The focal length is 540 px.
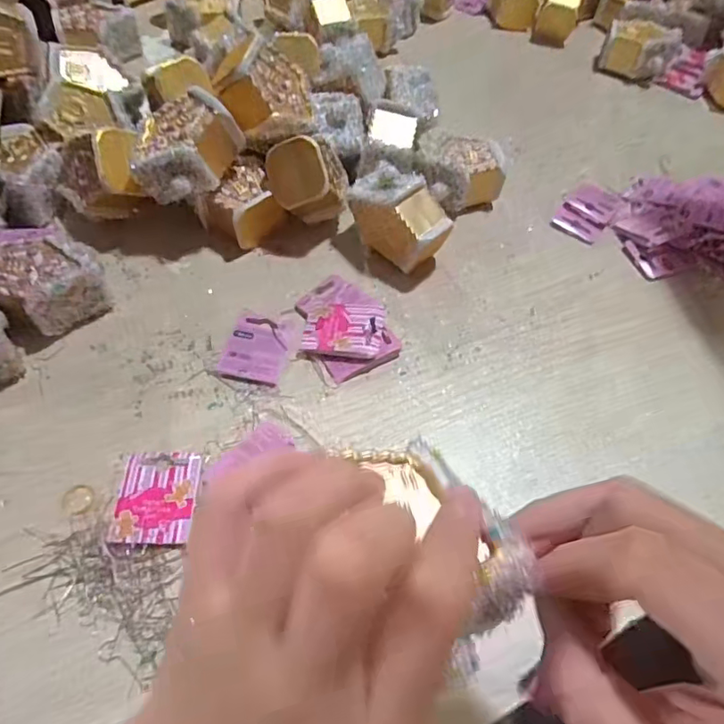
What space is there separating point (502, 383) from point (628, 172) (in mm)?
317

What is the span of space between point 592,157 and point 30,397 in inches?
22.13

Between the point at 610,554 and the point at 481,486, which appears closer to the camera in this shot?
the point at 610,554

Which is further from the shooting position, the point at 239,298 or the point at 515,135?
the point at 515,135

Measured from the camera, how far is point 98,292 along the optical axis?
1.256ft

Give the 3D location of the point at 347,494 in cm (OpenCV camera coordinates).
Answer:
(-0.4, 3.6, 14.8)

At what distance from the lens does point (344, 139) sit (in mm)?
475

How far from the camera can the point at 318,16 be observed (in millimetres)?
583

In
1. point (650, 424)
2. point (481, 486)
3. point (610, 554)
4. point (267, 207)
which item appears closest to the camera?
point (610, 554)

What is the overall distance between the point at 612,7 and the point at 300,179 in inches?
22.95

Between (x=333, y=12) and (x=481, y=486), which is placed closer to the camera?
(x=481, y=486)

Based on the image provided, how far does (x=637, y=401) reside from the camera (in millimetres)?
405

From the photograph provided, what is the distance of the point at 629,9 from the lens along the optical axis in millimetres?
698

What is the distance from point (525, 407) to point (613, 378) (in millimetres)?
81

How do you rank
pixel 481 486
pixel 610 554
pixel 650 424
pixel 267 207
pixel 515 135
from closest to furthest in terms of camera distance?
pixel 610 554
pixel 481 486
pixel 650 424
pixel 267 207
pixel 515 135

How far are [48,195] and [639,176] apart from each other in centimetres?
55.4

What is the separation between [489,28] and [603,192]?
0.342 meters

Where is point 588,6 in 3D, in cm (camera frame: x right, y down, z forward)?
(30.0, -47.1, 71.5)

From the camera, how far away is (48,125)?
45.3cm

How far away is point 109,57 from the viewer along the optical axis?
511 mm

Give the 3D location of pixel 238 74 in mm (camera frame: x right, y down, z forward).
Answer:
(-92, -215, 404)

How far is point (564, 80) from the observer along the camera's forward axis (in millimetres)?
642

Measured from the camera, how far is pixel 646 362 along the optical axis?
0.423 metres
